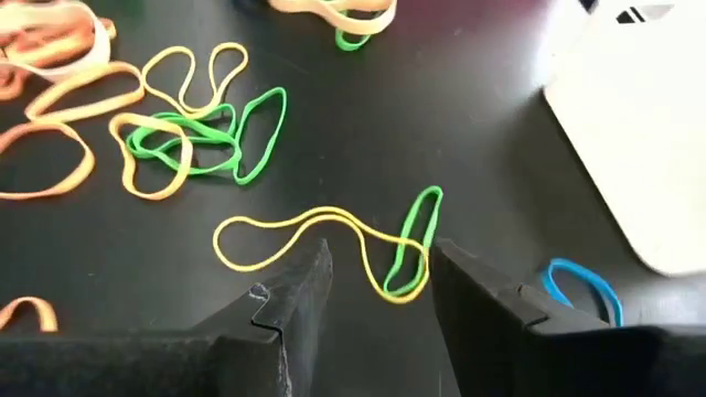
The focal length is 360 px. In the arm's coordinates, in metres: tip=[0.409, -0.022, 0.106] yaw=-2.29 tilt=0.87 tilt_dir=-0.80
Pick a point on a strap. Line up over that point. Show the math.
Strap: at (20, 130)
Spot straight below the gripper: (351, 321)
Offset right in the image ≈ -0.215 m
Offset up in the image ≈ 0.109 m
Image right, in the arm's axes = (cos(yaw), sin(yaw)) = (cos(-2.29), sin(-2.29)) = (-0.659, -0.752)
Image up, in the arm's axes = (-sin(yaw), cos(yaw)) = (0.752, -0.659)
Move = offset right * image right + offset up * image up = -0.215 * (-0.659, -0.752) + 0.109 * (0.752, -0.659) = (0.224, 0.090) m
Target = tip + move = (0.409, -0.022) + (0.224, 0.090) = (0.633, 0.068) m
Distance to move = sqrt(0.224^2 + 0.090^2) = 0.241 m
Lined up before moving (within 0.02 m)? 0.241 >= 0.02, so no
